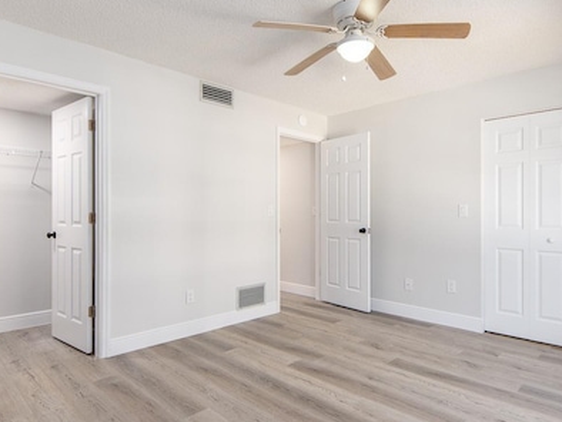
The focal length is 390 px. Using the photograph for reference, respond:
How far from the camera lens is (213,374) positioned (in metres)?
2.92

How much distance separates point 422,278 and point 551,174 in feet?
5.36

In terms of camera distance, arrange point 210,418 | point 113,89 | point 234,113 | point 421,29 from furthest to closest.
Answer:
point 234,113, point 113,89, point 210,418, point 421,29

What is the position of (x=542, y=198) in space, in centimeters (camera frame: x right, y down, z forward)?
(229, -11, 305)

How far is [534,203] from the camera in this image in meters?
3.11

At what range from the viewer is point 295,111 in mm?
4647

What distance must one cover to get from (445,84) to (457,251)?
1.67 meters

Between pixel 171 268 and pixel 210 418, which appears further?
pixel 171 268

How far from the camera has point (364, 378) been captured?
8.78 ft

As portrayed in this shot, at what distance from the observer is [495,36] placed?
8.17 feet

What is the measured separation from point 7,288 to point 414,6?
4.64m

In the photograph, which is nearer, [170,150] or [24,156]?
[170,150]

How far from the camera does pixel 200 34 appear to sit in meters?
2.85

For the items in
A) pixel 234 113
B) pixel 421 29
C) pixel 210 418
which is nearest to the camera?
pixel 421 29

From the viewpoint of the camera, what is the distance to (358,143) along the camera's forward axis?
174 inches

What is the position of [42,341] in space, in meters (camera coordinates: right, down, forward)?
(-2.07, 1.15, 3.96)

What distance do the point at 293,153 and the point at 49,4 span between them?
3430 mm

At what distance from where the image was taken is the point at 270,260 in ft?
14.6

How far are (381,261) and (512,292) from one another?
1460 mm

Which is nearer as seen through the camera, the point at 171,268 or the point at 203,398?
the point at 203,398

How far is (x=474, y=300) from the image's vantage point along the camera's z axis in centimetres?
354

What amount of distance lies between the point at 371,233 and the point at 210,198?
6.07 feet

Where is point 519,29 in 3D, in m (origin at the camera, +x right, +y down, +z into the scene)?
(1.63, -1.25, 2.36)
